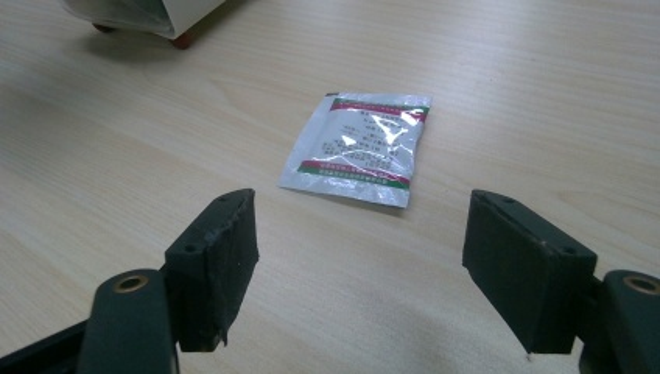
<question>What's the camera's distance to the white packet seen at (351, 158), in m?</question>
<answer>0.179</answer>
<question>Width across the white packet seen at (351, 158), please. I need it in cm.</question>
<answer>6.8</answer>
